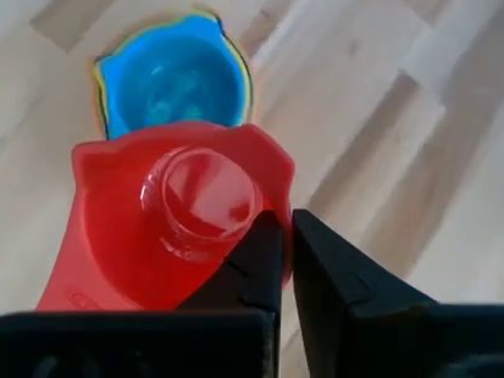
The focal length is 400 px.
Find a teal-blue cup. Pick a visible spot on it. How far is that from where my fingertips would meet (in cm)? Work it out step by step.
Where the fingertips would meet: pixel (287, 227), depth ≈ 10.9 cm
Teal-blue cup: pixel (175, 85), depth ≈ 20.8 cm
Ahead = object depth - fingertip depth = 20.8 - 10.9 = 9.9 cm
Right of the fingertips ≈ -5.0 cm
Down from the fingertips ≈ -5.8 cm
Distance = √(ahead² + right² + down²) = √(9.9² + (-5.0)² + (-5.8)²) = 12.5 cm
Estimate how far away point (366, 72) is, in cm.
27.6
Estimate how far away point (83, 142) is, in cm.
25.5
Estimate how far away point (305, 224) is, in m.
0.092
